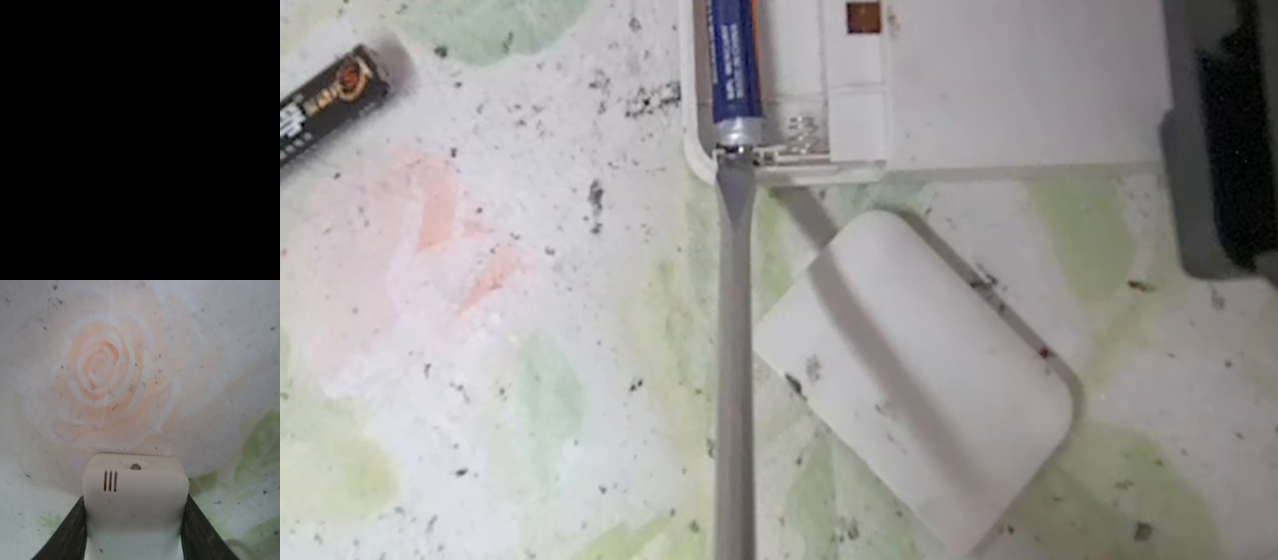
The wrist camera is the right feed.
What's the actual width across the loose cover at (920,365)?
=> 3.9 centimetres.
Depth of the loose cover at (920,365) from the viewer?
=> 18.8 centimetres.
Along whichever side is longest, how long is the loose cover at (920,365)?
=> 5.4 centimetres.
